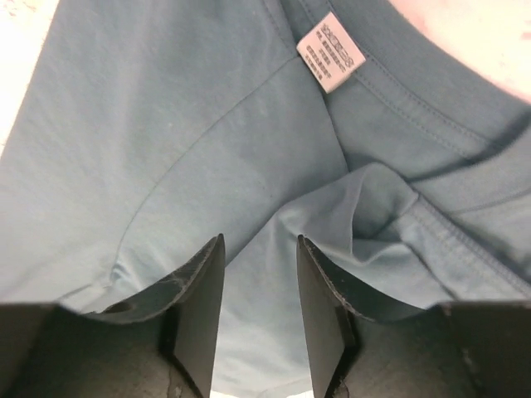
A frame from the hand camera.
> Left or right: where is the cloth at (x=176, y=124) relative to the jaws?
Left.
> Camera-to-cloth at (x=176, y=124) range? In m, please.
Approx. 0.183 m.
